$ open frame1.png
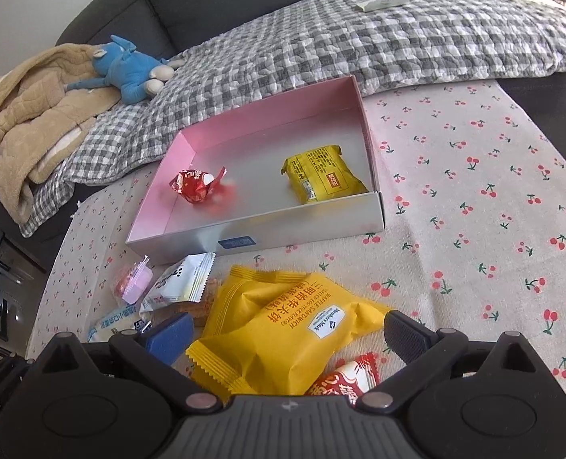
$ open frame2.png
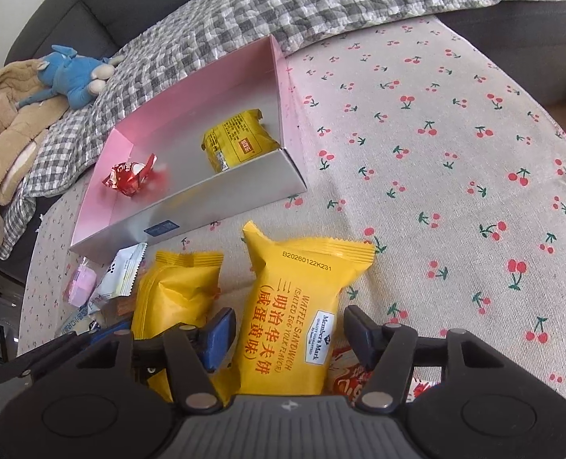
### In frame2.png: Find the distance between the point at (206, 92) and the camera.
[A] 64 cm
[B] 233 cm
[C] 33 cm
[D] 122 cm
C

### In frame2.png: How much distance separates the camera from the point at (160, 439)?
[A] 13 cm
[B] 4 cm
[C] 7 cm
B

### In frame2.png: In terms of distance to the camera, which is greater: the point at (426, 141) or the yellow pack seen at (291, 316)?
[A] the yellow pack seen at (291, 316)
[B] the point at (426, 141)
B

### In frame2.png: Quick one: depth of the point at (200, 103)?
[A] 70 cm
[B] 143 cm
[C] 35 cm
C

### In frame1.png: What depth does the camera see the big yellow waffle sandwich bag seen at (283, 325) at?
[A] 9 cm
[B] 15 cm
B

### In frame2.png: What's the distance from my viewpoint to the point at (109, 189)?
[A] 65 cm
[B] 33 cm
B

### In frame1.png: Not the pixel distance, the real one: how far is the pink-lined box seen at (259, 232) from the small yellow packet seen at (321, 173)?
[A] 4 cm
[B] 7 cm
B

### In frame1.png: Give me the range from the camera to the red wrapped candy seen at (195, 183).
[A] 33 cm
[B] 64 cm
A

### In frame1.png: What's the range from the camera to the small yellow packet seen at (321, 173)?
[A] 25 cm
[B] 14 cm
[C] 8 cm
A

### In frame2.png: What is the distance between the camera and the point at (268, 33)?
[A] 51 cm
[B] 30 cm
B

